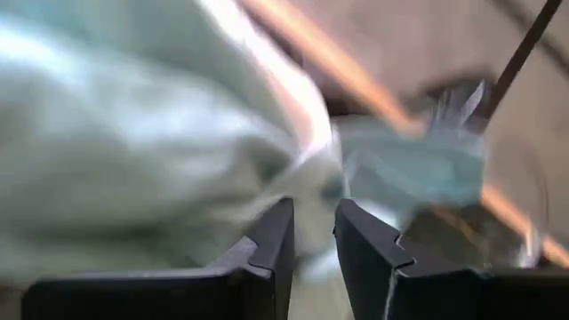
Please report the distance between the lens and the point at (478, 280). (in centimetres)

3.7 centimetres

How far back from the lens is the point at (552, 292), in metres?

0.035 metres

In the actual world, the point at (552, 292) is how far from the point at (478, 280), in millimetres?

8 millimetres

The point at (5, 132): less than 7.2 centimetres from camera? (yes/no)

No

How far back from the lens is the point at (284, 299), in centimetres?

7.5 centimetres

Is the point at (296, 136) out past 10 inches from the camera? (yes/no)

No

